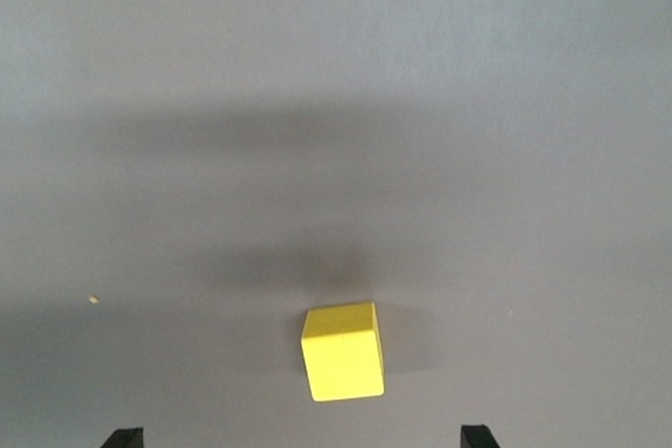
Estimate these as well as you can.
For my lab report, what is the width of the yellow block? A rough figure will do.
Something like 6 cm.
